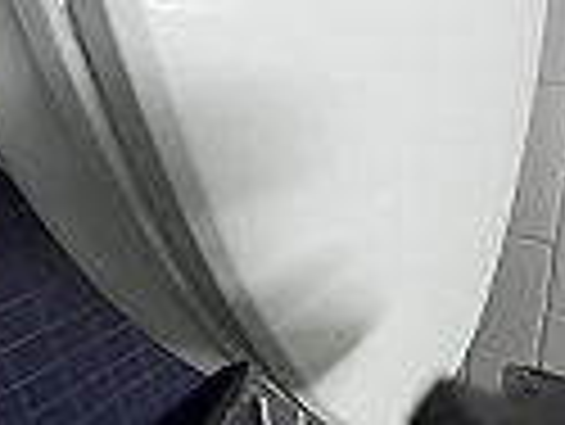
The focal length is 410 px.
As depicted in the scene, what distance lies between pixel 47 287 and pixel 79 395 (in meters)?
0.18

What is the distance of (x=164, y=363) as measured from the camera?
720 millimetres

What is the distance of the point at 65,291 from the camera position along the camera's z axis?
1.893 feet

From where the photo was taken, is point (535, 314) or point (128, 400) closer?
point (535, 314)

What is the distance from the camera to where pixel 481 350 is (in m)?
0.53

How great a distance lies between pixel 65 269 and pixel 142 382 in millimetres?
247

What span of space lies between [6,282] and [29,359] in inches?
4.45

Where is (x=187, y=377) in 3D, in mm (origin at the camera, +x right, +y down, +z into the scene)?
(-177, 309, 759)

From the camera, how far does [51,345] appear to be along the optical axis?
57.3cm

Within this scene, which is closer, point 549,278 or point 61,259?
point 549,278

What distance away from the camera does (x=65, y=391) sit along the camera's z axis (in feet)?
1.95

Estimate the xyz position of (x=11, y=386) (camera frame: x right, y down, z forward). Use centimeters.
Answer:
(-35.4, 22.8, 54.2)

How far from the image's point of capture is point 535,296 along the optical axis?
0.46 metres

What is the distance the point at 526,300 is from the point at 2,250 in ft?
2.12

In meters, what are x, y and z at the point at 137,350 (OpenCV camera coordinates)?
(-0.238, 0.228, 0.675)

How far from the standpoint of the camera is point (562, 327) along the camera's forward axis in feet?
1.48

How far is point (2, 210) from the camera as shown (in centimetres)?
50.8

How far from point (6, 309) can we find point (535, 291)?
654 mm

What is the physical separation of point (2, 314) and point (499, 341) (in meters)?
0.64

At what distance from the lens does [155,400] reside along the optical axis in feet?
2.35
